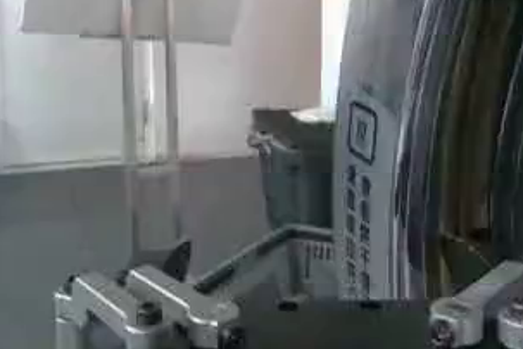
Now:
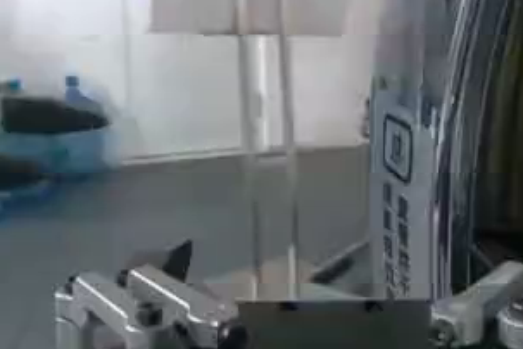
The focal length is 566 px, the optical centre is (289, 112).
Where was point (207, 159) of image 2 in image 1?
[89, 169]
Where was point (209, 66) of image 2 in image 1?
[91, 70]
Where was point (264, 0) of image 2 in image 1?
[151, 5]
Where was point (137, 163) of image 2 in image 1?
[10, 172]
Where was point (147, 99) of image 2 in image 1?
[23, 104]
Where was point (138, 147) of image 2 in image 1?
[13, 155]
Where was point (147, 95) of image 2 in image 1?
[23, 100]
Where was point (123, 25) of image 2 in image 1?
out of view
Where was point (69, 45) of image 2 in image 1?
out of view
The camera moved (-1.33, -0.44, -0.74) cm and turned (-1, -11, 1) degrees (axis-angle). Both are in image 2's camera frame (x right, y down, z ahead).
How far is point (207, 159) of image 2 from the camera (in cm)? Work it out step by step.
Match in image 1: (89, 169)
Lens distortion: small
With the camera's turn undone = (89, 169) rotated by (1, 11, -1) degrees = (206, 159)
Disparity in x = 206 - 207 = -1 px, too small to triangulate
Depth ~ 371.1 cm
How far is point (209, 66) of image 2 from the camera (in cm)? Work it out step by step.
Match in image 1: (91, 70)
Lens distortion: small
With the camera's turn undone = (91, 70) rotated by (1, 11, -1) degrees = (206, 65)
Disparity in x = 206 - 209 = -3 px, too small to triangulate
Depth ~ 369.0 cm
